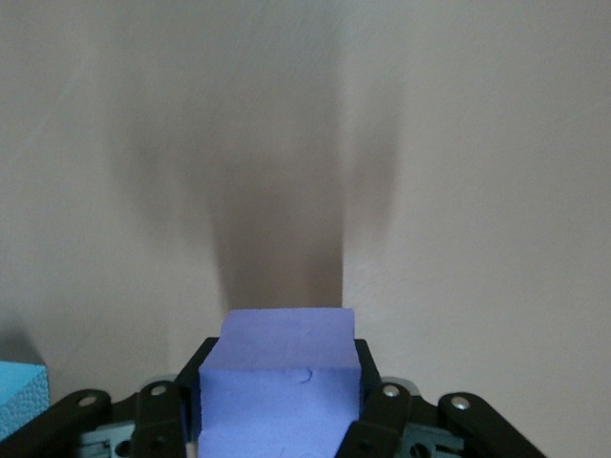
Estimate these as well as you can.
Range to point (207, 34)? No need to be exact. 17 centimetres
Point (216, 183) is how far from the camera? No need to be exact. 19 centimetres
How far is point (481, 117) away from point (207, 34)? No need to be exact. 14 centimetres
Determine whether point (153, 197) is positioned at a distance of less than 8.5 centimetres from the camera. Reply YES or NO. NO
I'd like the distance from the camera to point (402, 219). No need to be exact. 20 centimetres
